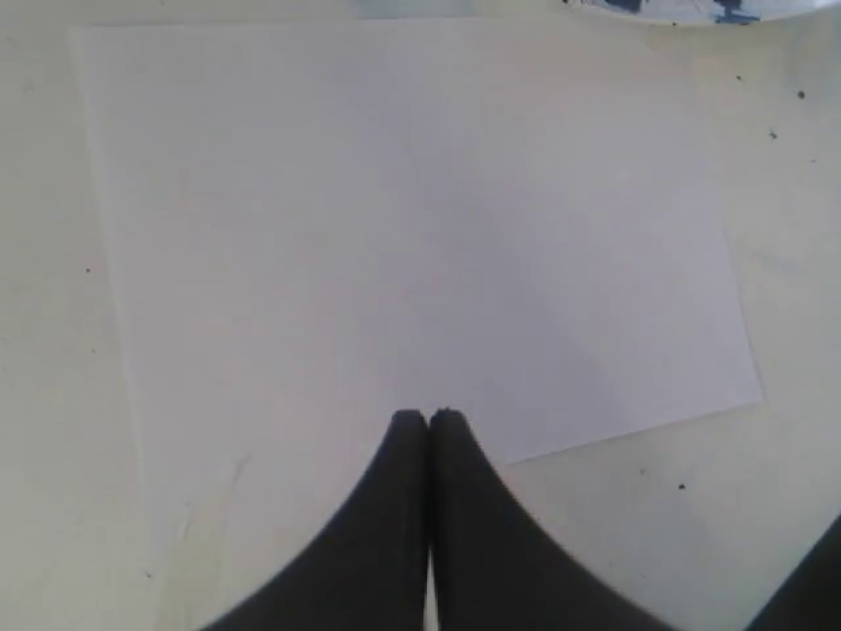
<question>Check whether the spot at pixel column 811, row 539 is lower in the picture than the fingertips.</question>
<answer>yes</answer>
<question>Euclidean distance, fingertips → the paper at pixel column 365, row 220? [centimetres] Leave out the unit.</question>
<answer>18.7</answer>
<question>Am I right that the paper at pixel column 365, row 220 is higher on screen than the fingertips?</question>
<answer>yes</answer>
